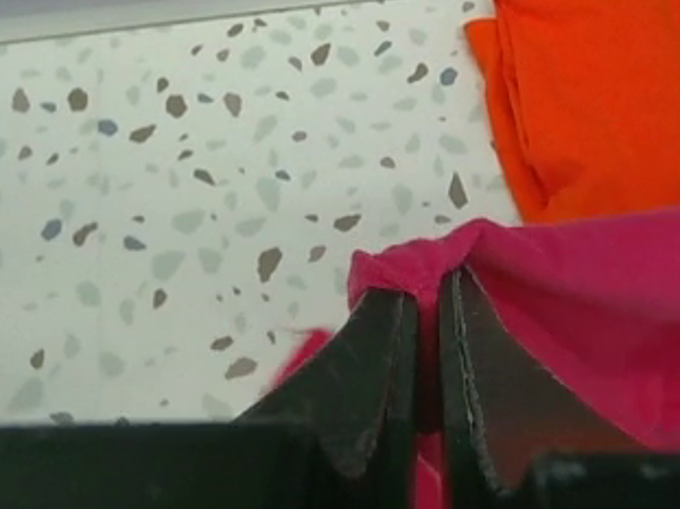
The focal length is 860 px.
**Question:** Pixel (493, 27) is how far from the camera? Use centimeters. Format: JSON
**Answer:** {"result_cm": 61.0}

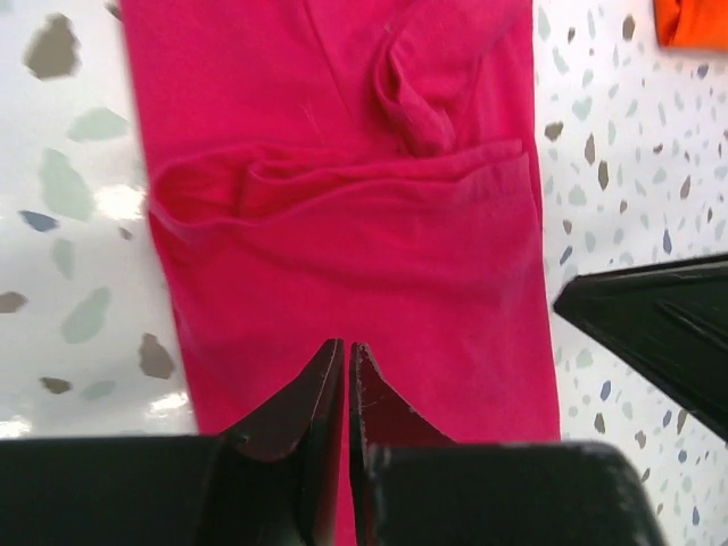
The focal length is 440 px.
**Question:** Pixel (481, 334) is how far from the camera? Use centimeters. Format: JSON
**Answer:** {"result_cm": 25.7}

